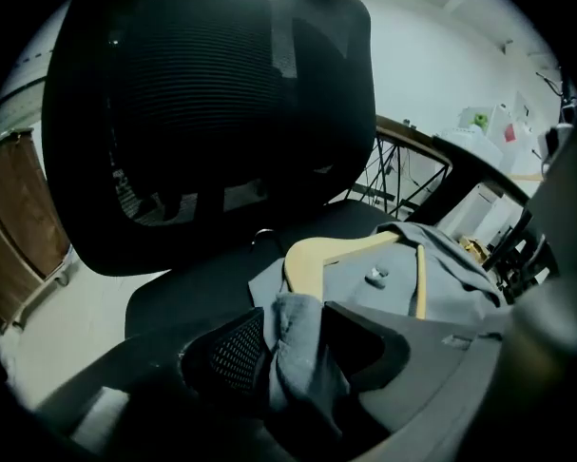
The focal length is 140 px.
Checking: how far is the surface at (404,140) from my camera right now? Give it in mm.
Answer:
249 mm
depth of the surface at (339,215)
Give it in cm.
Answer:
27.9 cm
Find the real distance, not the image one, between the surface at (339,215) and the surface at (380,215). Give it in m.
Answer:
0.113 m
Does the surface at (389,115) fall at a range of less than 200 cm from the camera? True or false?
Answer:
true
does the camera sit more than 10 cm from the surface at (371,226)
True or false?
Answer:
true
